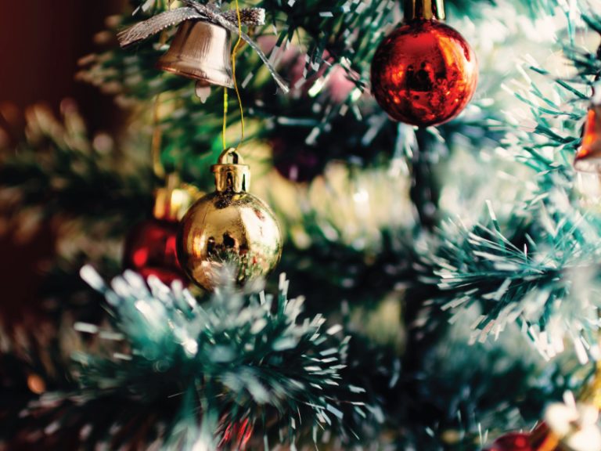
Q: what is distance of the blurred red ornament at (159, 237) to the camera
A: Its depth is about 263mm.
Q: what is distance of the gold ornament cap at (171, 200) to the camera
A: Its depth is about 271mm.
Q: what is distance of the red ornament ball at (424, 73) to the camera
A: Its depth is about 217mm.
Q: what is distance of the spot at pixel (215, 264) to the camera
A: Its depth is about 220mm.
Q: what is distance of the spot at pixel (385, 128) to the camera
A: Its depth is about 271mm.
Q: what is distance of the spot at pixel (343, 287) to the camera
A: Its depth is about 276mm.
